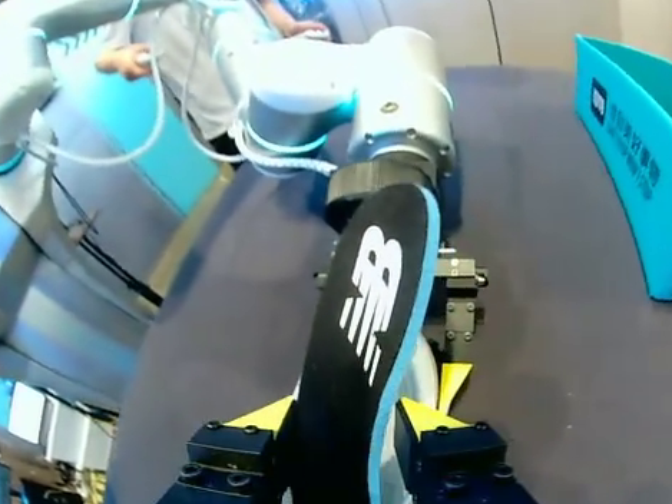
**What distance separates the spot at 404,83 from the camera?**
236 mm

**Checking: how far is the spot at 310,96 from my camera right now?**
255 mm

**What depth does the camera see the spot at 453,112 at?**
444 mm

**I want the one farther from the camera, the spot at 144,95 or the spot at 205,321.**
The spot at 144,95

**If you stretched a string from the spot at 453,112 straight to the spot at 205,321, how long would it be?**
497 mm

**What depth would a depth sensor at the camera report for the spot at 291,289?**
337 mm

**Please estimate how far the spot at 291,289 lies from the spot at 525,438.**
277 mm

